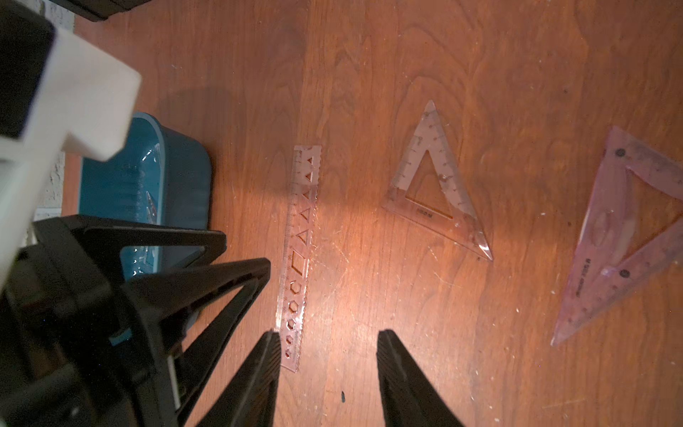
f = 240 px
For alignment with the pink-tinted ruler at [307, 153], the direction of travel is left.
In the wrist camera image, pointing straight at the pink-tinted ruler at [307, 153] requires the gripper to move up.
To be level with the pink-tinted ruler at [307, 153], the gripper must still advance 16.7 centimeters.
